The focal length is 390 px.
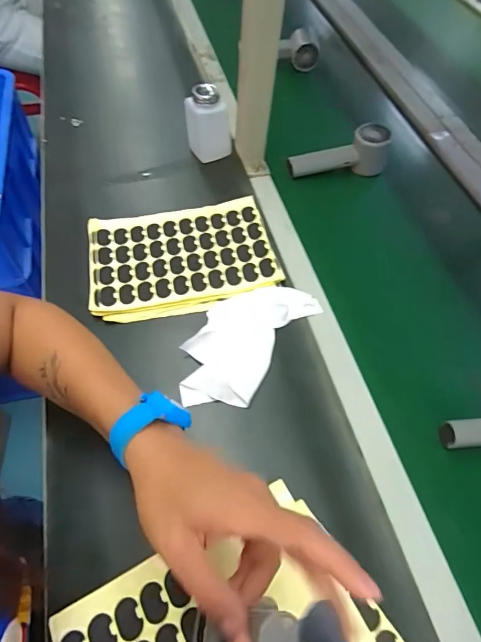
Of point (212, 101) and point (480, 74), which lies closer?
point (212, 101)

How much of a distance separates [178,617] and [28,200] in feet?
2.710

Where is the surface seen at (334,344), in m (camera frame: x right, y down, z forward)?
(0.112, 0.028, 0.467)

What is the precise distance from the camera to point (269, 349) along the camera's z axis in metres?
0.444

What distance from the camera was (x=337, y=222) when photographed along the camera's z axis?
0.610m

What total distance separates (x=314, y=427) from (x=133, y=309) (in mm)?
247

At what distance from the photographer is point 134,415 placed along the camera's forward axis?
0.271 meters

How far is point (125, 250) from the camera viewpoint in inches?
20.51

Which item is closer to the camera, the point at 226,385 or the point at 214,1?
the point at 226,385

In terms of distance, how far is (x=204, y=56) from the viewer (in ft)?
2.625

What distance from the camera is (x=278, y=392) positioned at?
0.419 metres

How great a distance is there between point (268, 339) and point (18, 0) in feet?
4.597

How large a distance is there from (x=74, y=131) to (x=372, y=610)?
2.543ft

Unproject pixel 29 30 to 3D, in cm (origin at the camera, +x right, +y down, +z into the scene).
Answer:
(-64.0, -88.1, 119.2)

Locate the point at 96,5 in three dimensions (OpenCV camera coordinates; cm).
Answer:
(-36.4, -80.0, 99.8)

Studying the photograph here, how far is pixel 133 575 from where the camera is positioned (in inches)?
13.24

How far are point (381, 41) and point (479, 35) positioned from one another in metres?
0.406

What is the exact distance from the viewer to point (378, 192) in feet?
2.036

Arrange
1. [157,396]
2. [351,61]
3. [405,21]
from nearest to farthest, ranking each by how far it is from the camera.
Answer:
[157,396] → [351,61] → [405,21]

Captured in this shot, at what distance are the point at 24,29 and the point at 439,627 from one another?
163.0 cm

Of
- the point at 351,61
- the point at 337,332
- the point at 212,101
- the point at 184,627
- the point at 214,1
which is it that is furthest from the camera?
the point at 214,1

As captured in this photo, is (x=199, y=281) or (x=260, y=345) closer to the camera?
(x=260, y=345)

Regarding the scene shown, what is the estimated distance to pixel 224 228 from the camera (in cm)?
53.6
